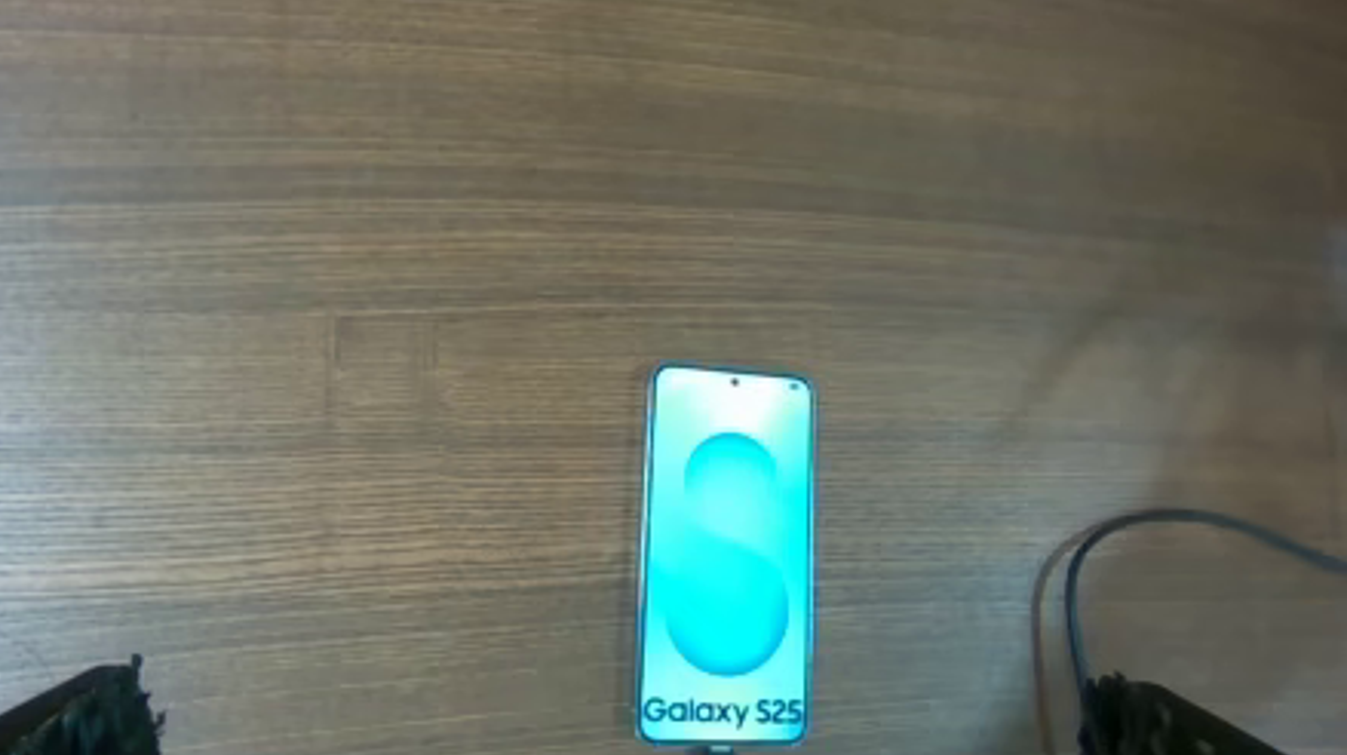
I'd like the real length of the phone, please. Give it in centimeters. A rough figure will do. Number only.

15

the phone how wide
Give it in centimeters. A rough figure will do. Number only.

7

